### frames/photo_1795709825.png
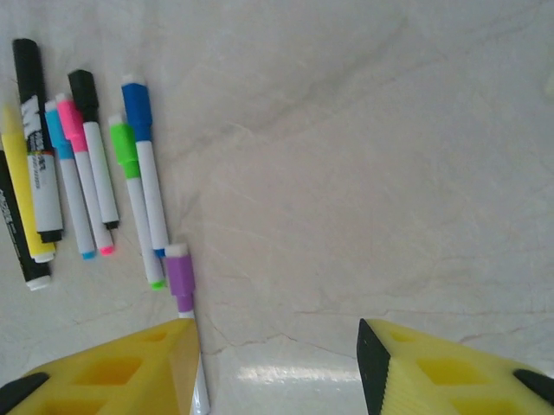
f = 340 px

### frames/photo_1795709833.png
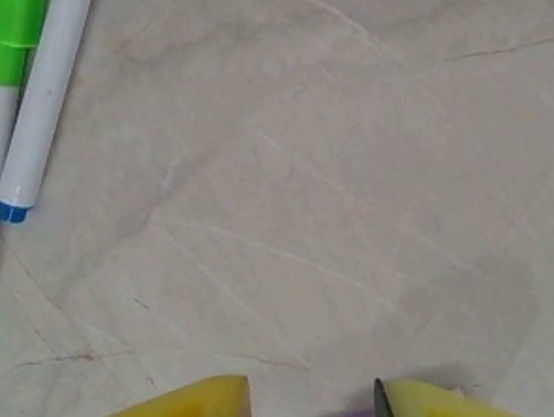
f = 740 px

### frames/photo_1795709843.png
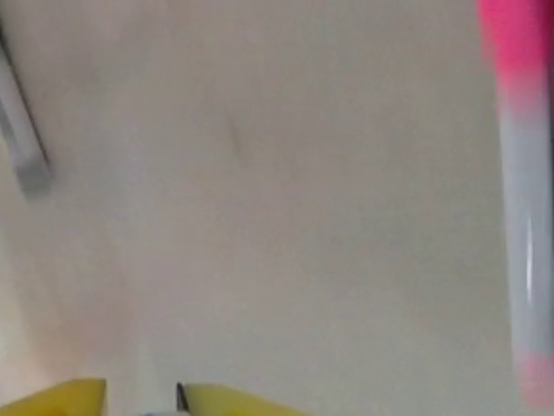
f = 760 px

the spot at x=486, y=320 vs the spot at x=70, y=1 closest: spot at x=486, y=320
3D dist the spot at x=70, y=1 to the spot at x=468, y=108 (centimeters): 15.5
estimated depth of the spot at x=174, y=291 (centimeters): 30.6
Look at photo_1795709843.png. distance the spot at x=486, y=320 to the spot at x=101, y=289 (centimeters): 20.6
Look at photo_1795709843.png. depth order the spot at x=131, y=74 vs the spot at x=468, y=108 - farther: spot at x=131, y=74
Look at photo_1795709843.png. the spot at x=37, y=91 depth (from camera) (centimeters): 31.1
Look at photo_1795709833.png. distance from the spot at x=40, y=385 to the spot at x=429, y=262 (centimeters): 11.6
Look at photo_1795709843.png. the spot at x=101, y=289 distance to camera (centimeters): 35.7
